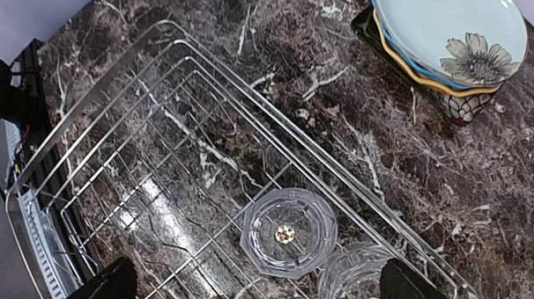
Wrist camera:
Input: Which way must the camera pan, right or left, for the bowl located at (x=448, y=16) to leave the frame without ever passing the middle?
Output: left
Input: If the robot grabbed at the view's centre and missed the bowl located at (x=448, y=16), on which side of the bowl located at (x=448, y=16) did that attempt land, left or right?
Output: left
Input: Poking the flower located at (x=474, y=64) so it moves away from the image's vertical centre line: left or right side?
Output: left
